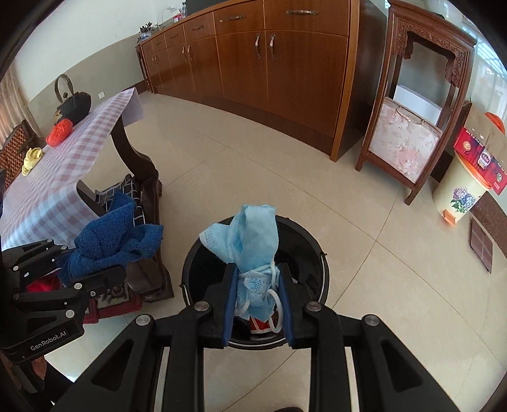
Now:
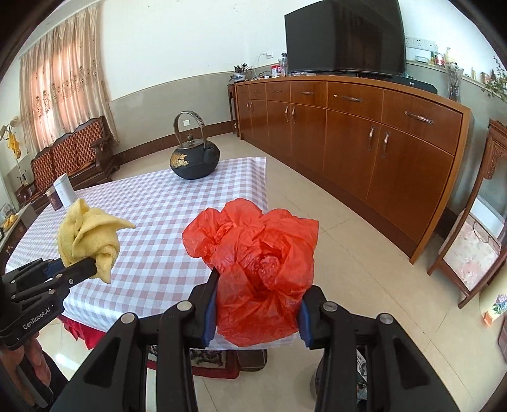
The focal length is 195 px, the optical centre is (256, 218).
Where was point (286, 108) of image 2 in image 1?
[183, 48]
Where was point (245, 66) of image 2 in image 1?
[150, 24]
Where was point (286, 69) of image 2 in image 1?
[187, 16]
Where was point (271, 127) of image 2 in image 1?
[175, 71]
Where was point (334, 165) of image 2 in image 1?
[232, 85]
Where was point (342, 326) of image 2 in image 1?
on the gripper
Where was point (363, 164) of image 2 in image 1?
[257, 74]
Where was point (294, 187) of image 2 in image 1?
[200, 118]
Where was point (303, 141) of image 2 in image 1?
[202, 73]
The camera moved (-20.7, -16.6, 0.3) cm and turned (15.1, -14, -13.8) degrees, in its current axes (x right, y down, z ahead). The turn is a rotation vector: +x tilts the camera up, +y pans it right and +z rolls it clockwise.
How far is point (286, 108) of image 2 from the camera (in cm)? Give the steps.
Match in image 1: (183, 48)
Lens distortion: too large to triangulate
Depth by eye ≈ 128.7 cm
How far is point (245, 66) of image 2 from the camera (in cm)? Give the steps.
Match in image 1: (150, 24)
Lens distortion: too large to triangulate
Depth by eye ≈ 195.2 cm
